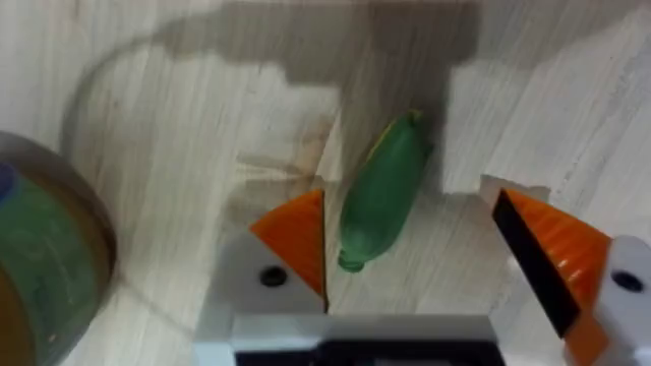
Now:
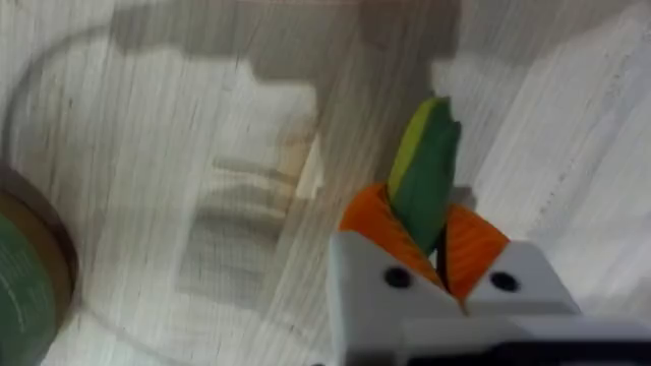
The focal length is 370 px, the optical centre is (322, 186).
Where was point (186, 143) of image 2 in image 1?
[214, 140]
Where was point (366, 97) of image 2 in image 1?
[377, 98]
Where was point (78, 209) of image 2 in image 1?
[119, 199]
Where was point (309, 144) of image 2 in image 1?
[324, 142]
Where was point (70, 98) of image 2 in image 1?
[116, 100]
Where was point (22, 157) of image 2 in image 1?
[74, 151]
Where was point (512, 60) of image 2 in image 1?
[516, 63]
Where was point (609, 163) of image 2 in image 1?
[617, 162]
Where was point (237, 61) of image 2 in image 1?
[260, 66]
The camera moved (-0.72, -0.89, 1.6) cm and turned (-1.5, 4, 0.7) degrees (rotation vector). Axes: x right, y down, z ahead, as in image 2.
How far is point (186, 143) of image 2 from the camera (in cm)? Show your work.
Same point in image 1: (214, 140)
Lens distortion: small
Corrected for the turn = (214, 140) rotated by (1.5, -4, -0.7) degrees = (184, 130)
Disparity in y = 130 - 143 = -13 px
Pixels from centre = 130 - 186 = -56 px
Depth = (focal length · move down - pixels from centre · move ahead) / disparity = (370 · (-0.89) - (-56) · 1.6) / (-13) = (-329.3 - (-89.6)) / (-13) = -239.7 / (-13) = 18.4 cm
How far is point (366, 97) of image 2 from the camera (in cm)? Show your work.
Same point in image 1: (377, 98)
Lens distortion: small
Corrected for the turn = (377, 98) rotated by (1.5, -4, -0.7) degrees = (350, 88)
Disparity in x = 350 - 366 = -16 px
Pixels from centre = 350 - 322 = 28 px
Depth = (focal length · move right - pixels from centre · move ahead) / disparity = (370 · (-0.72) - 28 · 1.6) / (-16) = (-266.4 - 44.8) / (-16) = -311.2 / (-16) = 19.4 cm
